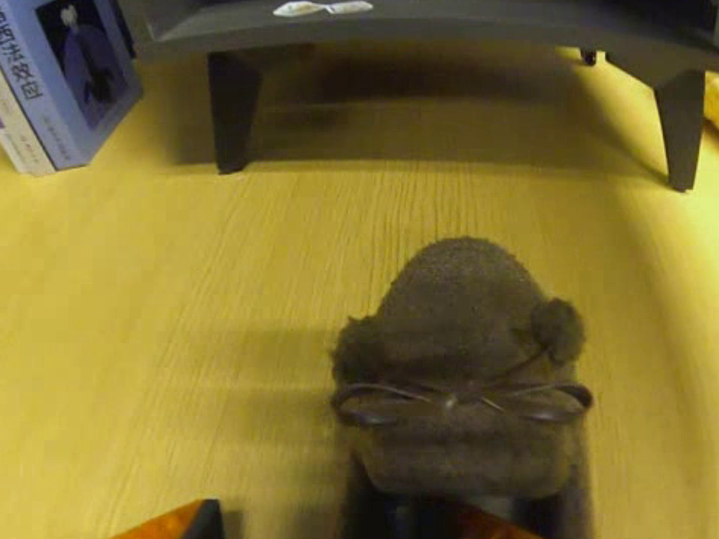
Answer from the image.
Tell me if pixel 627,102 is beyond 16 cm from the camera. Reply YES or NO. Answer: YES
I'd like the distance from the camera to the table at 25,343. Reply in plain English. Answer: 24.6 cm, roughly.
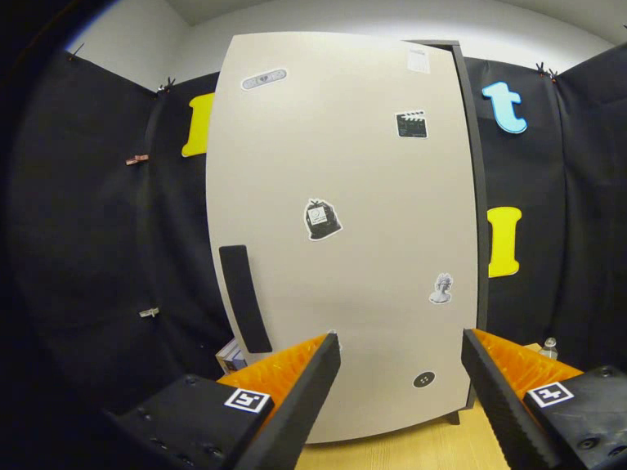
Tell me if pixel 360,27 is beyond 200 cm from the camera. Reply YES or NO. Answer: NO
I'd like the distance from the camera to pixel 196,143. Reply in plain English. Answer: 89.1 cm, roughly.
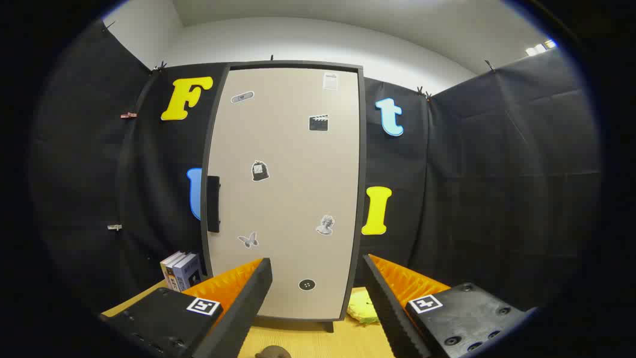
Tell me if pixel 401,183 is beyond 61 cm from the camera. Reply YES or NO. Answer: YES
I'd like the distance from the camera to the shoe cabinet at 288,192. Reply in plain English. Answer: 45.9 cm, roughly.
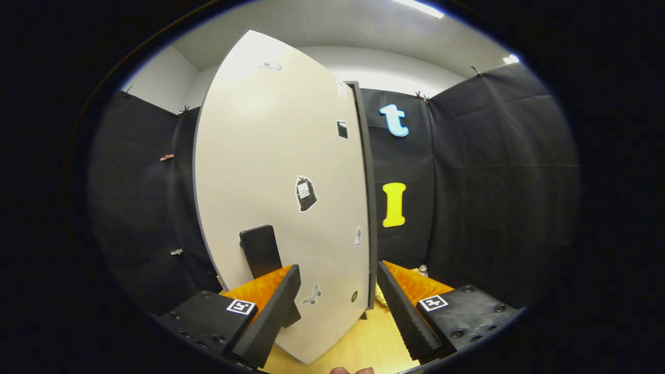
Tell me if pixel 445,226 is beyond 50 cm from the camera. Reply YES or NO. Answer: YES
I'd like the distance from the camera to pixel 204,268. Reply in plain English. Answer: 74.2 cm, roughly.
